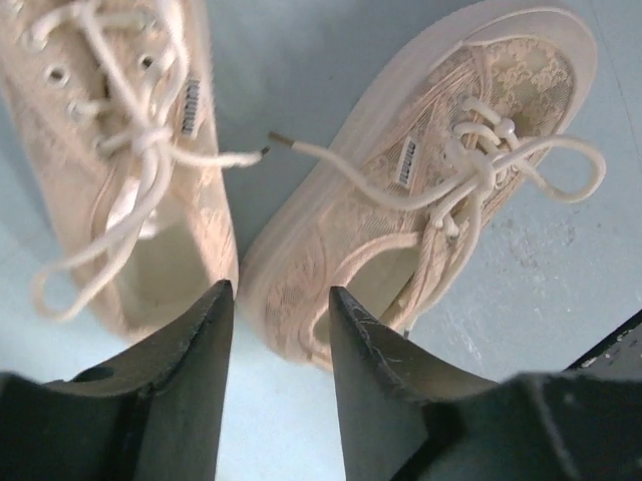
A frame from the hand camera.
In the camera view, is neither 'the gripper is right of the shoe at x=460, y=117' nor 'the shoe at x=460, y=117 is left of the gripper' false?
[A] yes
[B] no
B
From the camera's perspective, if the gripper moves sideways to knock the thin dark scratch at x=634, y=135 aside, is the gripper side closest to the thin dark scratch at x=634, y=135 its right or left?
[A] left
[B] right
B
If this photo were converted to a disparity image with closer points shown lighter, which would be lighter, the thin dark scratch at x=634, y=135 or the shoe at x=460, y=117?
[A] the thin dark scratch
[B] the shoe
B
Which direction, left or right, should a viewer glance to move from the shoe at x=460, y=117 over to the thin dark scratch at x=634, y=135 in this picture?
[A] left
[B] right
B
